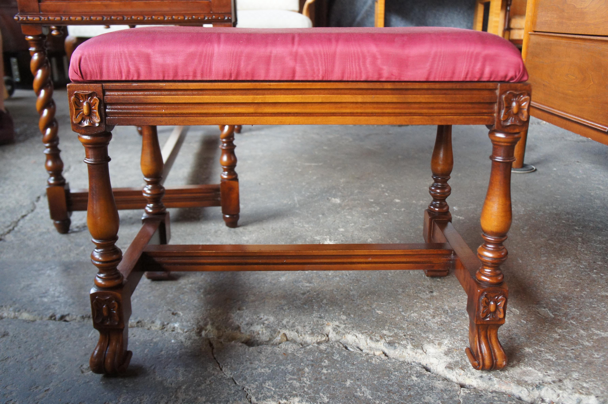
For my lab report, what is the width of the scrolled carved foot at x=111, y=330? A rough figure will do.
Answer: To grasp the scrolled carved foot at x=111, y=330, the gripper must open about 5 cm.
length the scrolled carved foot at x=111, y=330 please
A rough figure will do.
Answer: Lengthwise, the scrolled carved foot at x=111, y=330 comes in at around 12 cm.
Which is physically bigger? the pink upholstered cushion or the carved beaded trim at x=120, y=17
Answer: Between the carved beaded trim at x=120, y=17 and the pink upholstered cushion, the bigger item is the pink upholstered cushion.
Work out how long the chair leg at x=106, y=263 is. A rough figure will do.
Answer: The longest measurement of the chair leg at x=106, y=263 is around 34 cm.
nearer the camera? the pink upholstered cushion or the carved beaded trim at x=120, y=17
Answer: The nearer to the camera, of the pink upholstered cushion and the carved beaded trim at x=120, y=17, is the pink upholstered cushion.
